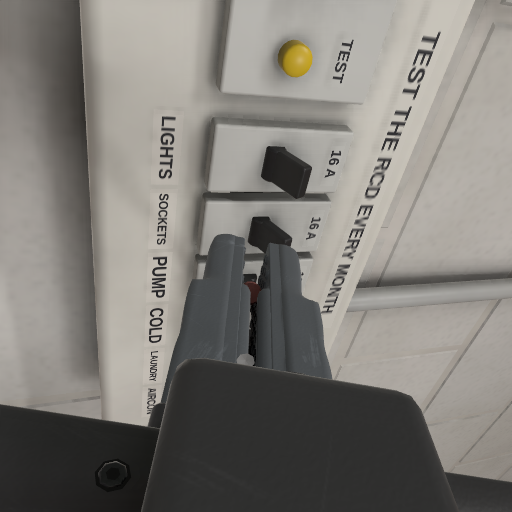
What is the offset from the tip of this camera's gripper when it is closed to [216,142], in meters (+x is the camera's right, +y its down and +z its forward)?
(-0.019, -0.068, 0.089)

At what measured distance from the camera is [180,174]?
267 mm

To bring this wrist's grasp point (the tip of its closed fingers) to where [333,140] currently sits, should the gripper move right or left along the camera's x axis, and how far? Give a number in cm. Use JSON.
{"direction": "right", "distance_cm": 4.8}

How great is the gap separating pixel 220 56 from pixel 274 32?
29 millimetres

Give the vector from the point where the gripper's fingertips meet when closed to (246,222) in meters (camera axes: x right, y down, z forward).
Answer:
(-0.003, -0.027, 0.130)

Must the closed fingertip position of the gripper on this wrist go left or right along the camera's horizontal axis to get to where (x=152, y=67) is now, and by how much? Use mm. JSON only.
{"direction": "left", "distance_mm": 49}

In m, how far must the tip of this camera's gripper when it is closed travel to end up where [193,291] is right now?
0.04

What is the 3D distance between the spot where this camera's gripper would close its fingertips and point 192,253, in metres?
0.15

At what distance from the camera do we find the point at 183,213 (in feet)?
0.94

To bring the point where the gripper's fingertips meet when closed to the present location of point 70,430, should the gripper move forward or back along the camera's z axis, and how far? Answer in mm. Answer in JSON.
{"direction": "back", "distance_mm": 91}

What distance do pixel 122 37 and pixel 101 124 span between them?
0.04m

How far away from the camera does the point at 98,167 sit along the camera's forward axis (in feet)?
0.83

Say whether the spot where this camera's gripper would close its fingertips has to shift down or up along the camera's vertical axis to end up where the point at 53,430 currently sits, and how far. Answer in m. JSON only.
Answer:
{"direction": "down", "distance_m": 0.019}

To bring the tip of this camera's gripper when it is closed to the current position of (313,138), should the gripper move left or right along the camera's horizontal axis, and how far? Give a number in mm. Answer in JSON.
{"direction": "right", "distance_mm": 36}

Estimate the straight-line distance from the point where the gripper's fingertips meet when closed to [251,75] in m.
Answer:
0.12

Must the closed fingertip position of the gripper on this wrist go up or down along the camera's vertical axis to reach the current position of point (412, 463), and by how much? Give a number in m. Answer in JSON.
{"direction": "down", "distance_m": 0.016}

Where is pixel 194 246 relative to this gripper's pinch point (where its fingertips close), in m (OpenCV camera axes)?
(-0.039, -0.012, 0.146)

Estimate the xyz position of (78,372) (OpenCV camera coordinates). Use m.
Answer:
(-0.176, 0.115, 0.450)

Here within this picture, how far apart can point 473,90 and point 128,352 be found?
34.6cm

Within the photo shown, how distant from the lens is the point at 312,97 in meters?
0.25
